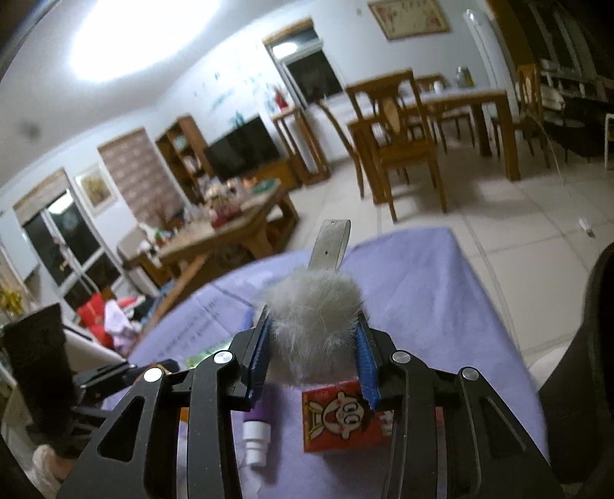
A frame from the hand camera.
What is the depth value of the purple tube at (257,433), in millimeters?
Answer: It's roughly 142 millimeters from the lens.
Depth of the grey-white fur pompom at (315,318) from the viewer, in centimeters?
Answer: 9.9 centimeters or so.
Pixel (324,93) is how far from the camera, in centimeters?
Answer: Depth: 271.6 centimeters.
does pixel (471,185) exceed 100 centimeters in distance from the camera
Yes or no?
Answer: Yes
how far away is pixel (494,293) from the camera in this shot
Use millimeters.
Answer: Approximately 812 millimeters.
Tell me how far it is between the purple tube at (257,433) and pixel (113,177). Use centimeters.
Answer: Close to 383.4 centimeters.
